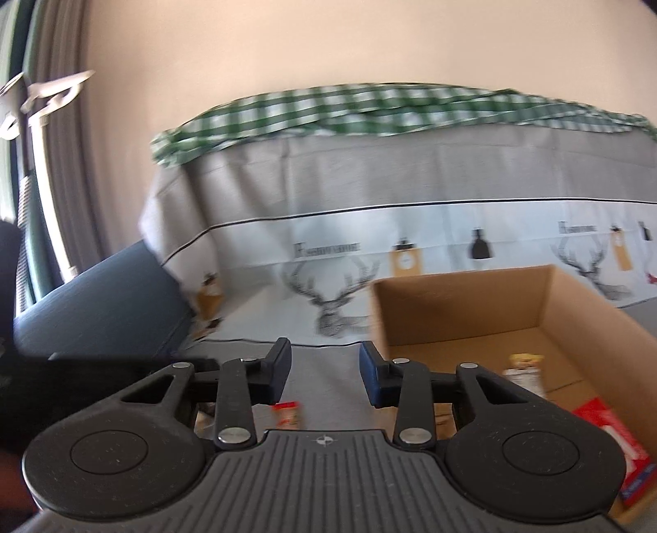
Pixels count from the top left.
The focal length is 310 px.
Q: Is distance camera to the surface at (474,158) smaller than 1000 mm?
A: Yes.
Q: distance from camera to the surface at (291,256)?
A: 605 mm.
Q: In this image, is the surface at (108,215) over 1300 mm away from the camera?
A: No.
